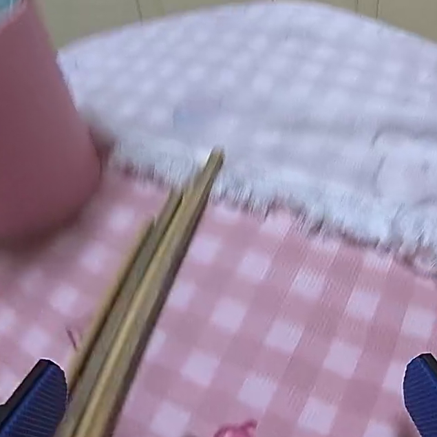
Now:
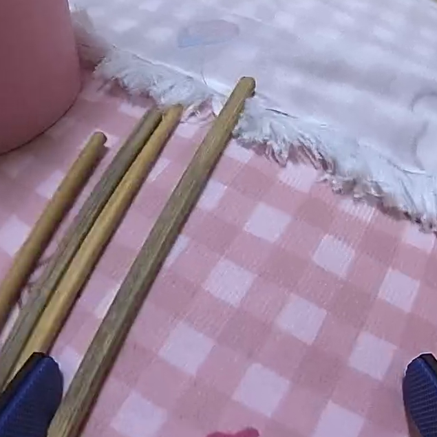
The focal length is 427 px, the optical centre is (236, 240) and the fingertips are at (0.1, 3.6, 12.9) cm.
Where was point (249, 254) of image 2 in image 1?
[242, 291]
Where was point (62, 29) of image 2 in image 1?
[76, 132]
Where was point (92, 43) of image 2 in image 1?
[103, 136]
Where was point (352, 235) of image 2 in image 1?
[322, 265]
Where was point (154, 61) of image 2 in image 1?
[155, 143]
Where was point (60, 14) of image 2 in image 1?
[72, 122]
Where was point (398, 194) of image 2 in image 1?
[356, 227]
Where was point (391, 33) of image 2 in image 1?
[355, 75]
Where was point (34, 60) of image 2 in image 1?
[59, 162]
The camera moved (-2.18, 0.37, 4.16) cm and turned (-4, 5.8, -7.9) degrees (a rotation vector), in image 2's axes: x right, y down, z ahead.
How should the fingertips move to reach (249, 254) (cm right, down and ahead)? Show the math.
Match in image 1: (242, 291)
Lens distortion: small
Without the rotation = (242, 291) rotated by (4, -5.8, 7.9) degrees = (194, 259)
Parallax in x = 194 - 249 = -55 px
Pixels from centre = 194 - 236 = -42 px
Depth = (focal length × move right - pixels from centre × move ahead) / parallax = (427 × (-2.18) - (-42) × 4.16) / (-55) = (-930.86 - (-174.72)) / (-55) = -756.14 / (-55) = 13.7 cm
Right of the camera = (x - centre x) × depth / focal length = (249 - 236) × 13.7 / 427 = 0.4 cm
Down from the camera = (y - centre y) × depth / focal length = (254 - 240) × 13.7 / 427 = 0.4 cm
Offset = (right, down, depth) - fingertips = (0.4, 0.4, 13.7) - (0.1, 3.6, 12.9) = (0.3, -3.2, 0.8) cm
Between the fingers? no
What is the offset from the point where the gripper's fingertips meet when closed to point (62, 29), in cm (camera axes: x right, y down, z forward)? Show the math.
Match in image 1: (76, 132)
Lens distortion: too large to triangulate
Estimated depth ≈ 14.4 cm
Right of the camera ≈ -6.9 cm
Down from the camera ≈ -8.4 cm
Offset = (right, down, depth) - fingertips = (-6.9, -8.4, 14.4) - (0.1, 3.6, 12.9) = (-7.0, -12.0, 1.5) cm
Between the fingers? no
